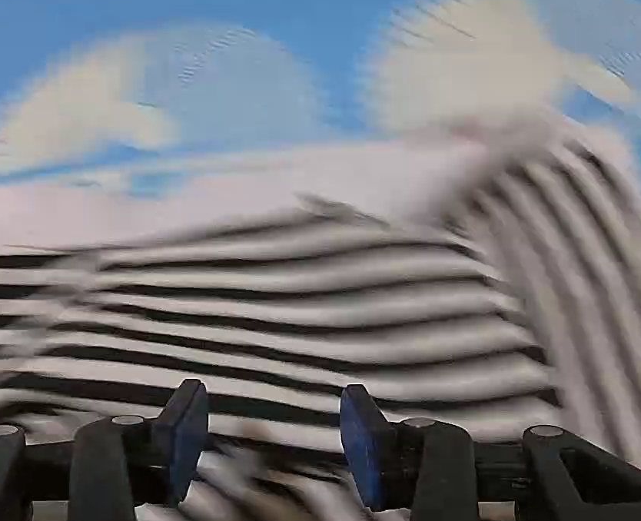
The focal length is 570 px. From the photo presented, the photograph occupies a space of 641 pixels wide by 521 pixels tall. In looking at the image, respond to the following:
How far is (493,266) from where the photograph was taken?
0.890ft

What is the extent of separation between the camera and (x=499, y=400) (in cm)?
23.6

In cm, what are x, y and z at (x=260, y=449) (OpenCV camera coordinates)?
(-2.5, 8.2, 23.9)

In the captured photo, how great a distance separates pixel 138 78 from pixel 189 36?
0.186 feet

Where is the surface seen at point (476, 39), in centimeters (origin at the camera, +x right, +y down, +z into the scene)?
(11.0, -15.2, 36.9)

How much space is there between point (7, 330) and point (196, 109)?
0.19 m

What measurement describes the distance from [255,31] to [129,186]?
6.43 inches

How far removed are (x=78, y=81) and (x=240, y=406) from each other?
12.80 inches

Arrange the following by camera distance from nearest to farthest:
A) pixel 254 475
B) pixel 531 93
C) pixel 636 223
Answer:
pixel 254 475
pixel 636 223
pixel 531 93

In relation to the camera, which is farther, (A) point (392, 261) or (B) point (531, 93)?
(B) point (531, 93)

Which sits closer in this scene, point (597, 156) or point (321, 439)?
point (321, 439)

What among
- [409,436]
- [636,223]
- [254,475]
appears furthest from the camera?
[636,223]

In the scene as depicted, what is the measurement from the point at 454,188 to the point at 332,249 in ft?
0.24

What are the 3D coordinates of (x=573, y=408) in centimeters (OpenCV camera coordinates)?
(11.1, 6.3, 22.7)

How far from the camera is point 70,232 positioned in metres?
0.33

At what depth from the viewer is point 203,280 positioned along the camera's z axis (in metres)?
0.29

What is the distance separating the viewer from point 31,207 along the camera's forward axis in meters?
0.34

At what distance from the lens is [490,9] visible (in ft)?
1.27

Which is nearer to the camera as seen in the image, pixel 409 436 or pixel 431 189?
pixel 409 436

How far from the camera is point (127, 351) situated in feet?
0.91

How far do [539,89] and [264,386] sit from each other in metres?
0.25

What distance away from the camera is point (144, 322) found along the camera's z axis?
0.931ft

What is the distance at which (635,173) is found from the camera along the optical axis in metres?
0.29
